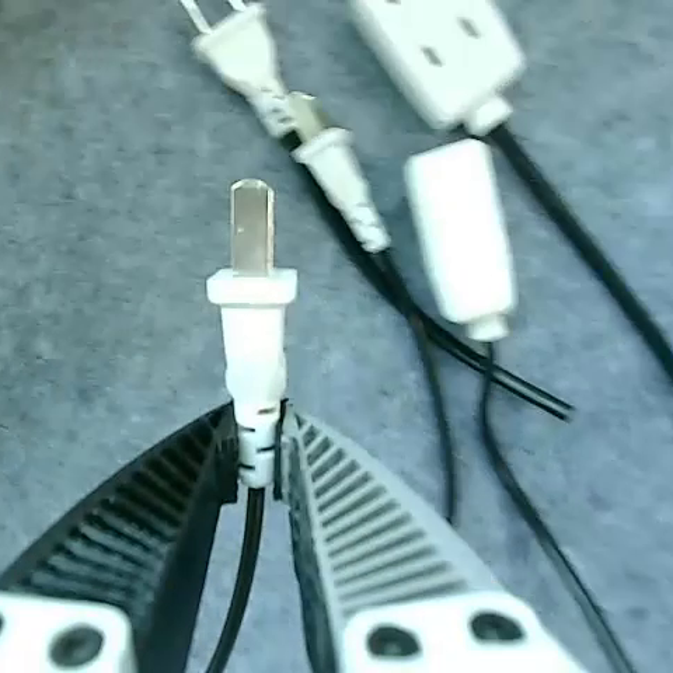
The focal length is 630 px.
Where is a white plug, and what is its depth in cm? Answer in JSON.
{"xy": [452, 185], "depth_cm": 17.3}
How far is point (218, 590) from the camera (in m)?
0.230
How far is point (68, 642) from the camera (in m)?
0.073
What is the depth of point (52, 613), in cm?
7.5
